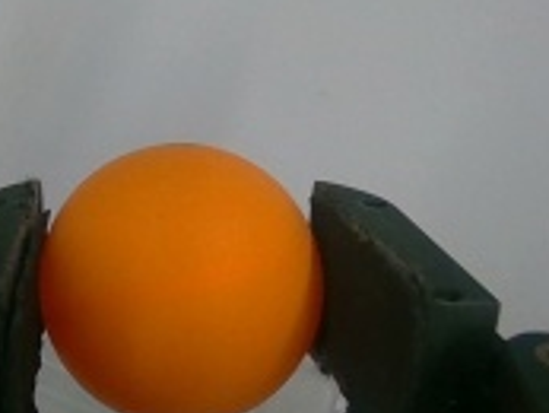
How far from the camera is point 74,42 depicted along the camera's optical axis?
0.999 feet

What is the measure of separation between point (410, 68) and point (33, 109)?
0.164m

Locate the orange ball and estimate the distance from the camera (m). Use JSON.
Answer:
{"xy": [182, 284], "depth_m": 0.074}

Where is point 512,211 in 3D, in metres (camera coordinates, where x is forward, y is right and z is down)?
(0.295, 0.090, 0.002)

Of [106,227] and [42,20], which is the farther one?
[42,20]

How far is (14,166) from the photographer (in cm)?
29.1

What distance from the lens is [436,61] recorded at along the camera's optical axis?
308mm

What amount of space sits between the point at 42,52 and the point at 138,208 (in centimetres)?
25.4

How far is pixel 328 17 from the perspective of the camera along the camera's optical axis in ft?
1.020

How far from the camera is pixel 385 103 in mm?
303

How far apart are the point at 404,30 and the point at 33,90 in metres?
0.164

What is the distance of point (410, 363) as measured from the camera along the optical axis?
6.9 cm

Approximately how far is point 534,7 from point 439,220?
100mm

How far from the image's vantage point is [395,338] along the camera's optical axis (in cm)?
7.2

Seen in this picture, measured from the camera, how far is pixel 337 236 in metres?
0.085

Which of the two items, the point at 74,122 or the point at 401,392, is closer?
the point at 401,392

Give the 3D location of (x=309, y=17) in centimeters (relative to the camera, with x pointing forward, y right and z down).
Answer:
(31.1, 1.4, -8.3)
